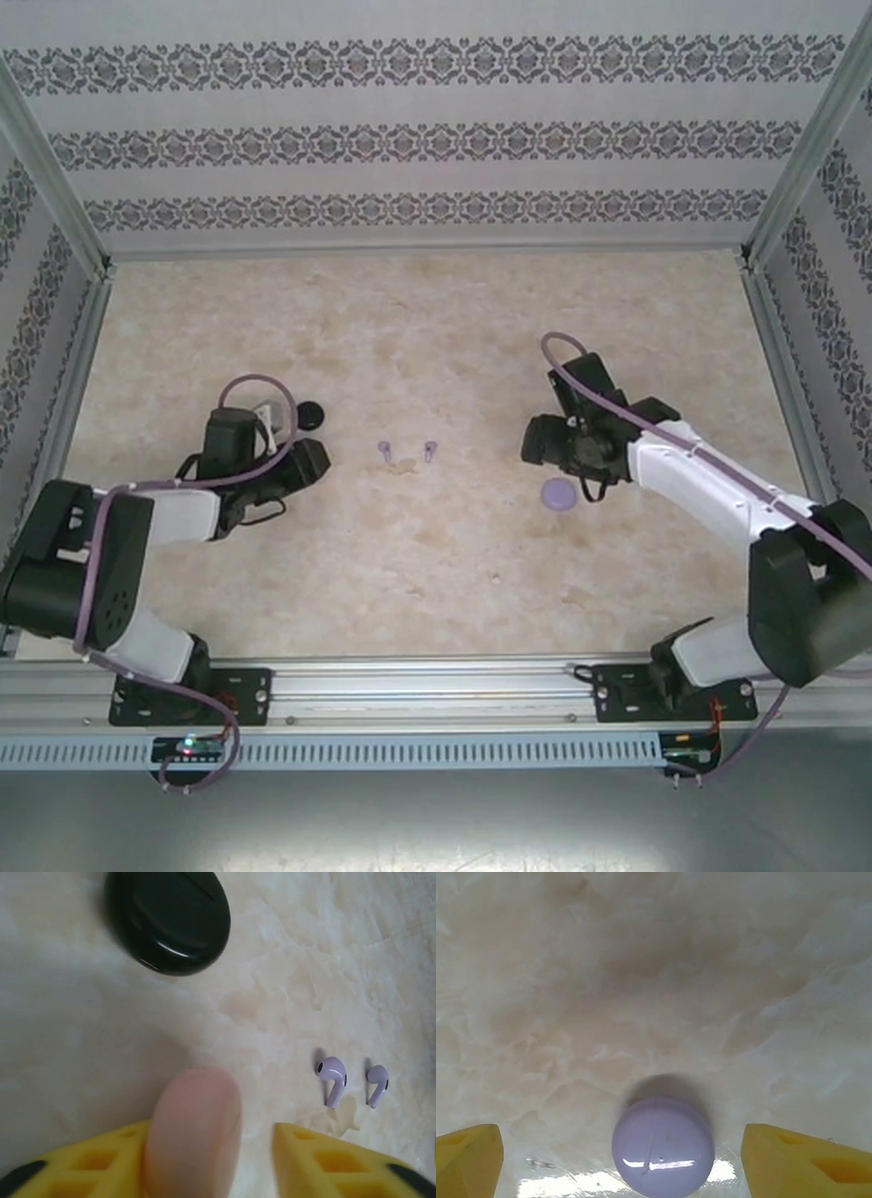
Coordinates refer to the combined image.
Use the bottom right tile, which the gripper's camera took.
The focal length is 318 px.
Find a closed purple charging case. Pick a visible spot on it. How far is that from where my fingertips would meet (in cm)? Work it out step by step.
Where the fingertips would meet: pixel (622, 1140), depth ≈ 9.3 cm
Closed purple charging case: pixel (662, 1147), depth ≈ 14.2 cm
Ahead = object depth - fingertip depth = 14.2 - 9.3 = 4.9 cm
Right of the fingertips ≈ 1.8 cm
Down from the fingertips ≈ 2.2 cm
Distance = √(ahead² + right² + down²) = √(4.9² + 1.8² + 2.2²) = 5.7 cm
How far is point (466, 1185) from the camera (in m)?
0.075
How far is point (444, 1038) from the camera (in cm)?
18.6
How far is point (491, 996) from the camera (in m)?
0.179
